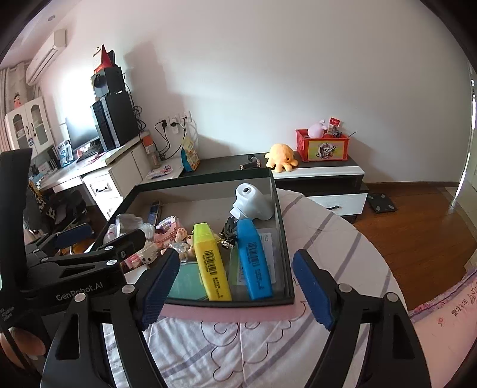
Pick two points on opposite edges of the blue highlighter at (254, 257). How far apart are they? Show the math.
Real span ≈ 2.6 cm
Edge pixels: (240, 262), (264, 255)
Span in the image = √((264 − 240)² + (262 − 255)²) = 25 px
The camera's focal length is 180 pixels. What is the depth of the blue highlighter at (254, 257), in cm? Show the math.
Distance from the camera = focal length × real span ÷ span in the image = 180 × 2.6 ÷ 25 = 18.7 cm
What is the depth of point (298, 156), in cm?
115.2
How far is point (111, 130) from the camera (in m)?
0.919
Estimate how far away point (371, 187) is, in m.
1.347
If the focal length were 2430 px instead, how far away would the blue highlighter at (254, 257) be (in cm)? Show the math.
Distance from the camera = focal length × real span ÷ span in the image = 2430 × 2.6 ÷ 25 = 252.7 cm
